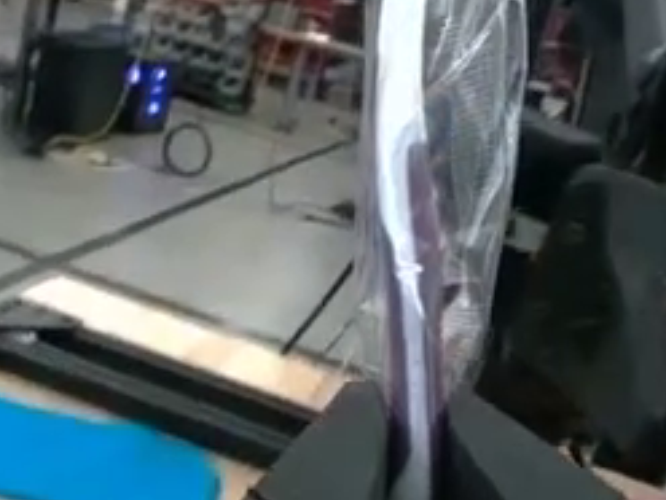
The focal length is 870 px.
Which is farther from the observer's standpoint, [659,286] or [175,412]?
[175,412]

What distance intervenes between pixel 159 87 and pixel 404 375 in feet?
15.653

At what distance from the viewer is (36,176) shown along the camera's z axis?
383.4cm

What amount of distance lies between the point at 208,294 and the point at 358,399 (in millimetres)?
3042

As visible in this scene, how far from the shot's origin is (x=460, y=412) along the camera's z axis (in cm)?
9.7

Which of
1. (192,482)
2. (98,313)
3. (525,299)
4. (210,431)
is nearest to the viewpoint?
(525,299)

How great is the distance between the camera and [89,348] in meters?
0.620

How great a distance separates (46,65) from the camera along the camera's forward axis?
4.147 metres

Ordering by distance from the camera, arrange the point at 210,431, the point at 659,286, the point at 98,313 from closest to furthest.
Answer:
the point at 659,286, the point at 210,431, the point at 98,313

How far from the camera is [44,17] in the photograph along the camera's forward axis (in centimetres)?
449.8

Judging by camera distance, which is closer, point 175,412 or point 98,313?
point 175,412

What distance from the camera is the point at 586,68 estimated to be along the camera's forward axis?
1.818 feet

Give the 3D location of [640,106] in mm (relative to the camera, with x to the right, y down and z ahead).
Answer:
(126, -59, 359)

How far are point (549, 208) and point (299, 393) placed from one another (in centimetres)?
42.2

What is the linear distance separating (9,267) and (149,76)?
2.051 meters

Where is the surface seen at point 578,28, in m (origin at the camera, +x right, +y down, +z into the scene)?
(0.159, -0.143, 0.567)

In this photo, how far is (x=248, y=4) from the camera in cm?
515.2

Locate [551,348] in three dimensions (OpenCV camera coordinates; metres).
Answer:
(0.057, 0.026, 0.228)

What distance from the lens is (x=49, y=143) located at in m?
4.226

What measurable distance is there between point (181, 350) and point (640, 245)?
0.503 meters

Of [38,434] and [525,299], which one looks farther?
[38,434]

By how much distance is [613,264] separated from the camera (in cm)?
20.9

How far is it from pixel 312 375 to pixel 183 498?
21.1 centimetres
